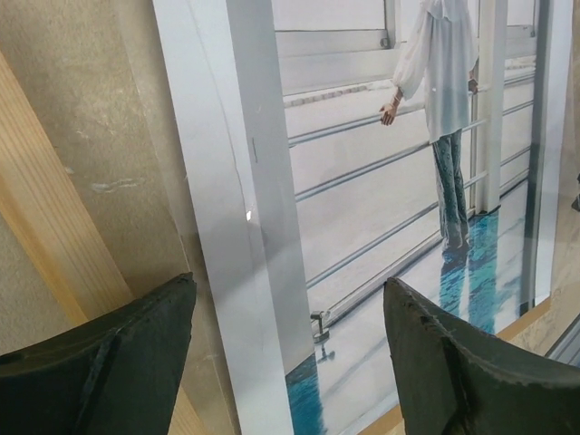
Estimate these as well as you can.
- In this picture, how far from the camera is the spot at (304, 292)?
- The camera is 7.5 in from the spot at (304, 292).
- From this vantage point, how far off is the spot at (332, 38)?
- Looks like 6.7 in.
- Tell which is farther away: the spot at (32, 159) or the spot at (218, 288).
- The spot at (218, 288), it's more distant.
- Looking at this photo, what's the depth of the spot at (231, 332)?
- Estimated at 6.8 in.
